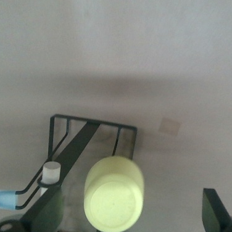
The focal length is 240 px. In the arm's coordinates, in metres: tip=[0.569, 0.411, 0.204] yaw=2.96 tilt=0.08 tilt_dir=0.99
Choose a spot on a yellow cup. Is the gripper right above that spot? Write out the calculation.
Yellow cup: pixel (113, 194)
Where the gripper would land: (145, 120)
Error right in the image ≈ -0.025 m
Error up in the image ≈ -0.034 m
Image right, in the arm's axes = (cos(yaw), sin(yaw)) = (cos(2.96), sin(2.96)) = (-0.984, 0.181)
Image up, in the arm's axes = (-sin(yaw), cos(yaw)) = (-0.181, -0.984)
Move = error right * image right + error up * image up = -0.025 * (-0.984, 0.181) + (-0.034) * (-0.181, -0.984) = (0.031, 0.029) m
New position = tip + move = (0.569, 0.411) + (0.031, 0.029) = (0.600, 0.440) m
Distance to move = sqrt(0.031^2 + 0.029^2) = 0.042 m
Lined up (within 0.02 m)? 0.042 >= 0.02, so no
